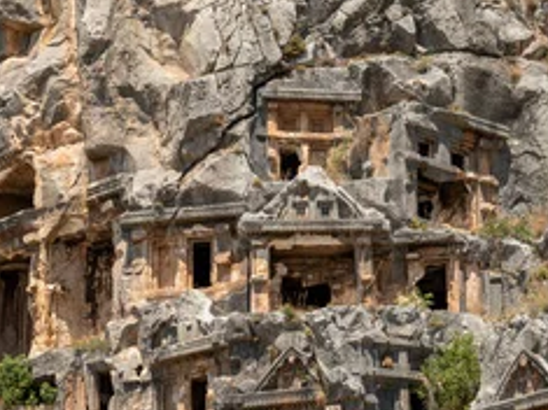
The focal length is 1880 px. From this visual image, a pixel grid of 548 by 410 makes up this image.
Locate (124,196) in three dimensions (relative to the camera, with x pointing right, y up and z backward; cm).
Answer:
(-469, 25, -5915)

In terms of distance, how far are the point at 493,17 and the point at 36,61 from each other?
15426 mm

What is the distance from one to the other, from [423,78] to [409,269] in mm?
7064

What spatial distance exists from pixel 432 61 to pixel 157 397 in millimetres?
15162

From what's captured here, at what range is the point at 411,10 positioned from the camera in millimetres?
62180

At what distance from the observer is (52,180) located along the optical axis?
61.6 m

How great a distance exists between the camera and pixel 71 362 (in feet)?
188

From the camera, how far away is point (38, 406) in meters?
56.7

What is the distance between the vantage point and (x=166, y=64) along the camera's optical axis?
200ft

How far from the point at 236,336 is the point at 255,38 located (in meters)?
12.0

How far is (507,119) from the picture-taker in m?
62.1

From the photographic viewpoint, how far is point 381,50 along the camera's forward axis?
61978 millimetres

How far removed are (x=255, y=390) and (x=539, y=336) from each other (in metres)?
7.97

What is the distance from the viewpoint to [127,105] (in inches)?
2376

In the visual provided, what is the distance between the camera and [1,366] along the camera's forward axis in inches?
2290

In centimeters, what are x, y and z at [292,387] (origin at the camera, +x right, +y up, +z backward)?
(49, -484, -4963)

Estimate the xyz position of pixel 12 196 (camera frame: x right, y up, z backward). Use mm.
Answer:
(-9177, 283, -66190)

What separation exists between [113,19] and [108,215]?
6433 mm
